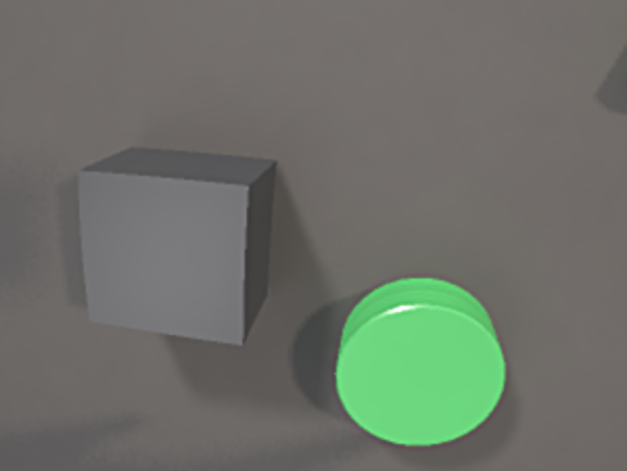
Find the distance between the cylinder at x=419, y=363 and the camera.
[A] 101 millimeters [B] 154 millimeters [C] 44 millimeters [D] 66 millimeters
B

Tell me how far it is between the cylinder at x=419, y=363 and the block at x=176, y=241.
[A] 46 millimeters [B] 28 millimeters [C] 17 millimeters [D] 78 millimeters
D

Please tell me the depth of the block at x=176, y=241 as seen from the camera.
[A] 287 millimeters [B] 66 millimeters [C] 138 millimeters
C

